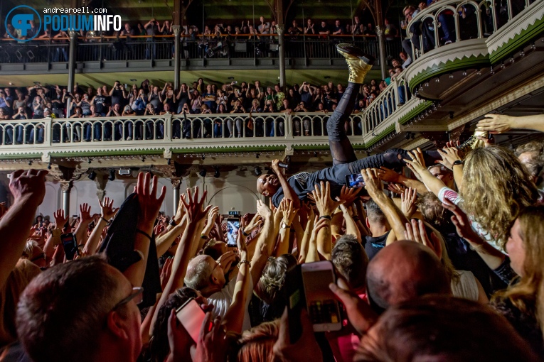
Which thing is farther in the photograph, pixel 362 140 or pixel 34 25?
pixel 34 25

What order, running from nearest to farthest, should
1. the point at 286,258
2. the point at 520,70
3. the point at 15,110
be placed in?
the point at 286,258 → the point at 520,70 → the point at 15,110

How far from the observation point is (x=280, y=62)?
39.6ft

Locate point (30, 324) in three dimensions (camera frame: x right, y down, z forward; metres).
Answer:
(-0.60, 0.36, 0.88)

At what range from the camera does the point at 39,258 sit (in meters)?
2.54

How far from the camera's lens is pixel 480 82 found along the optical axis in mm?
5742

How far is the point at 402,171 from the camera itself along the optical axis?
305 cm

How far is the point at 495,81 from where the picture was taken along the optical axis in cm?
568

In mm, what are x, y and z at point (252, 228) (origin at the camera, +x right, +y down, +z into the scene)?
(-211, 500, 3697)

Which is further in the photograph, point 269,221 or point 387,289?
point 269,221

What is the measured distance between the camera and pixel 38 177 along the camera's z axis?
1.29 meters

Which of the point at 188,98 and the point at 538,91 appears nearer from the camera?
the point at 538,91

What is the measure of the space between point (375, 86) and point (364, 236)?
34.2 ft

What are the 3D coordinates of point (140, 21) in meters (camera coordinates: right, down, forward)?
(-5.66, -6.87, 15.04)

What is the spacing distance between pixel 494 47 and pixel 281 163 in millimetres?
3743

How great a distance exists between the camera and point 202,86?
41.7 ft

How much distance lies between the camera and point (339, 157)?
11.4ft

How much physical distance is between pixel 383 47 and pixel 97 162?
10.6 metres

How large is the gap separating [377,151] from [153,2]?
1111 centimetres

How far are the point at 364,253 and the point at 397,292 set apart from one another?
2.07 feet

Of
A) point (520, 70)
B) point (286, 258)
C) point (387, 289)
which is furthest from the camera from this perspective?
point (520, 70)

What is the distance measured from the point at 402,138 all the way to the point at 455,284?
8325mm

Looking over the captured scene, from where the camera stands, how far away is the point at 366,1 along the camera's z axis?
1258 centimetres
